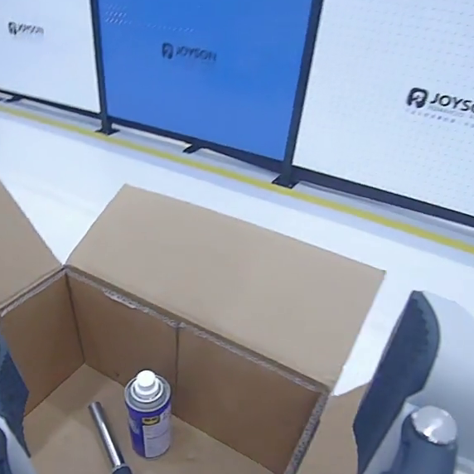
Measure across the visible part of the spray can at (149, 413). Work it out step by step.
Real size ≈ 3.9 cm
Opposite edges: (127, 415), (172, 413)
Size in pixels = √((172 − 127)² + (415 − 413)²) = 45 px
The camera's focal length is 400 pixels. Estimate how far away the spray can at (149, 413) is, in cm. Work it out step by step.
Depth = focal length × real size ÷ size in pixels = 400 × 3.9 ÷ 45 = 34.7 cm
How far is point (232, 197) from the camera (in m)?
2.196
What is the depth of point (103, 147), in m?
2.621
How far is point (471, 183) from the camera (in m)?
1.988
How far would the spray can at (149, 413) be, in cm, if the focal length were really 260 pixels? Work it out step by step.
Depth = focal length × real size ÷ size in pixels = 260 × 3.9 ÷ 45 = 22.5 cm
